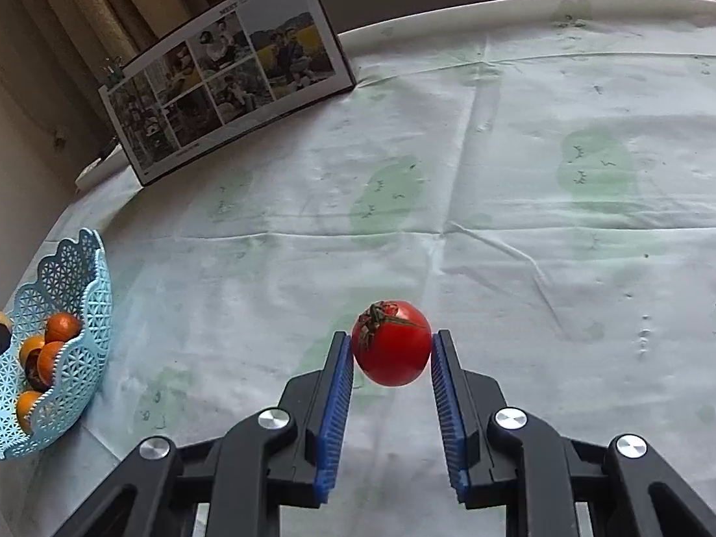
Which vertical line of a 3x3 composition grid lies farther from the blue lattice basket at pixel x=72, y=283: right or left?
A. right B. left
A. right
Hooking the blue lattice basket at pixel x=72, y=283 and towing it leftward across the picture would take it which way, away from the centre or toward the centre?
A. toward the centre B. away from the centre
B. away from the centre
